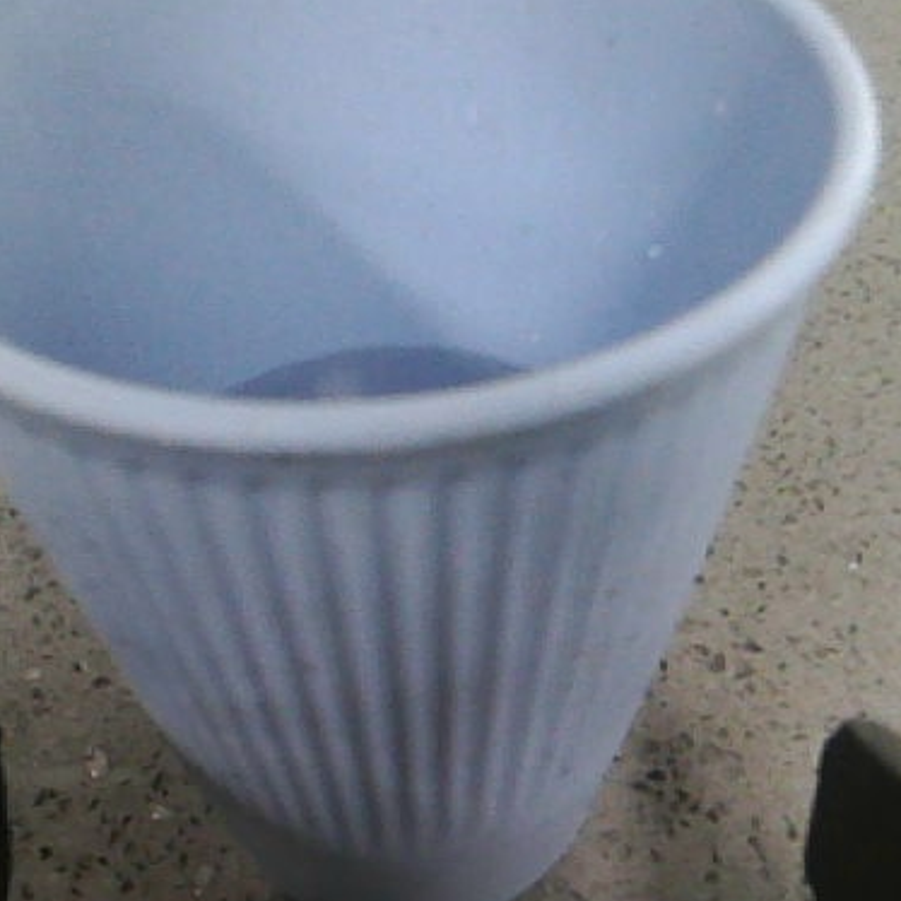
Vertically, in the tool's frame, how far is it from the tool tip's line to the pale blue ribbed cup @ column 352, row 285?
Up 4.2 cm.
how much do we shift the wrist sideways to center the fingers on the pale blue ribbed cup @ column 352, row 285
Left 1.0 cm.
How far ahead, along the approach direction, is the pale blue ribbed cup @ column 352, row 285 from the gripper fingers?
Roughly 5.4 cm.
